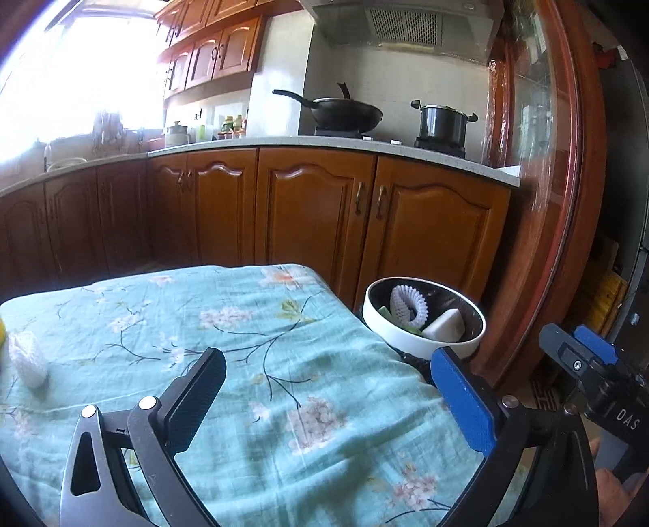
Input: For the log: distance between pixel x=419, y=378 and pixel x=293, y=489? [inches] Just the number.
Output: 7.4
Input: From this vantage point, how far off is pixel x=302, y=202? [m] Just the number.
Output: 0.897
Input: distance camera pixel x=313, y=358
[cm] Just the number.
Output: 28.9
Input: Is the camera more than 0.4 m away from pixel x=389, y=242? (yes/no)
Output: Yes.
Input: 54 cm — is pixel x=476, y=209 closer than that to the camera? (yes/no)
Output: No.
